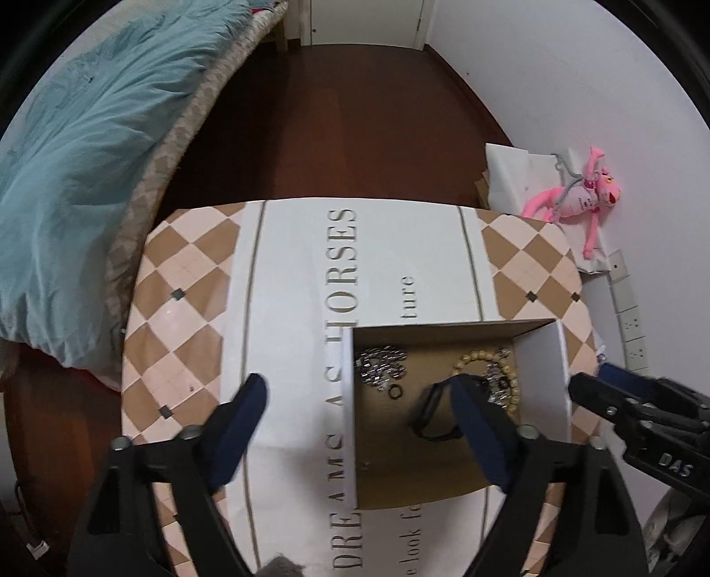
Question: Any idea how far the pink plush toy @ [577, 195] is from the checked tablecloth @ [178, 320]?
A: 133.8 cm
B: 91.5 cm
Answer: B

Question: Estimate how far the open cardboard box @ [544, 355] lies from point [462, 324] in the physical scene.
A: 10.0 cm
B: 19.2 cm
Answer: A

Question: Could you estimate how far the open cardboard box @ [544, 355] is from the camera?
A: 19.4 cm
B: 37.6 cm
C: 10.0 cm
Answer: A

Question: Find the real distance, not the image one, between point [451, 124] and point [304, 498].
A: 139.8 cm
B: 73.3 cm
C: 266.9 cm
Answer: A

Question: What's the z-distance of the pink plush toy @ [577, 195] from the camera?
A: 190.8 cm
B: 53.5 cm
C: 101.1 cm
Answer: B

Question: what is distance of point [462, 324] to the camera
A: 38.1 cm
B: 17.6 cm
C: 8.1 cm
D: 3.7 cm
Answer: B

